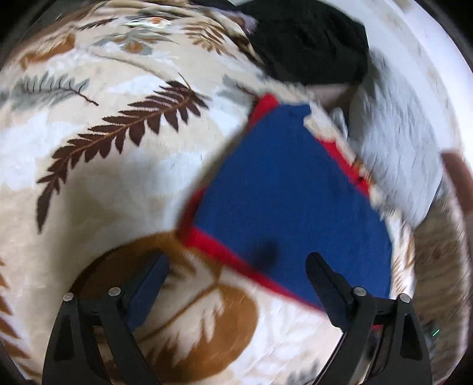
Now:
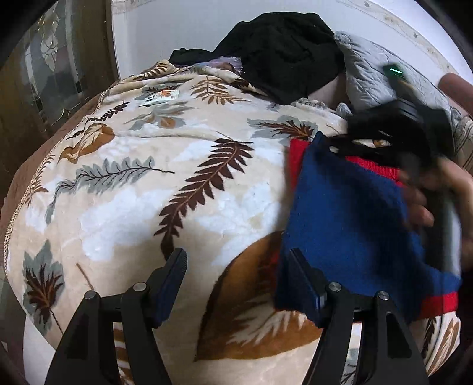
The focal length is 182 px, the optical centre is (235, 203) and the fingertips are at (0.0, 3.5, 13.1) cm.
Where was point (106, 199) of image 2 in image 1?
[22, 121]
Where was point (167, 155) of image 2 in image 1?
[106, 82]
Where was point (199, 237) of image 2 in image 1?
[78, 204]
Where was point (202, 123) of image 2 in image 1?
[169, 59]
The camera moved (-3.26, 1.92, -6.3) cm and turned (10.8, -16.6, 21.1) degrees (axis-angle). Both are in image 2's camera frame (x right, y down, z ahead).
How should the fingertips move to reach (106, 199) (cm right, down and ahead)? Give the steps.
Same point in image 1: (22, 121)
Lens distortion: noticeable, but triangulation still works here
Corrected for the turn = (22, 121) rotated by (-10.8, 16.6, -21.1) degrees = (115, 225)
Parallax in y = 225 - 199 = 26 px
Pixels from centre = 225 - 203 = 22 px
Depth = (focal length * move down - pixels from centre * move ahead) / parallax = (182 * 1.92 - 22 * (-6.3)) / 26 = (349.44 - (-138.6)) / 26 = 488.04 / 26 = 18.8 cm
Right of the camera: about -16.3 cm
Down from the camera: about -0.6 cm
Offset = (right, down, depth) - fingertips = (-16.3, -0.6, 18.8) - (0.0, 3.5, 13.1) = (-16.3, -4.1, 5.7) cm
Is that point where the fingertips would close? no
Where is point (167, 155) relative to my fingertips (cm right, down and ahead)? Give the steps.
Same point in image 1: (106, 82)
Lens distortion: too large to triangulate
Depth: about 24.8 cm
Right of the camera: about -10.1 cm
Down from the camera: about -7.1 cm
Offset = (right, down, depth) - fingertips = (-10.1, -7.1, 24.8) - (0.0, 3.5, 13.1) = (-10.1, -10.6, 11.7) cm
Is that point where the fingertips would close? no
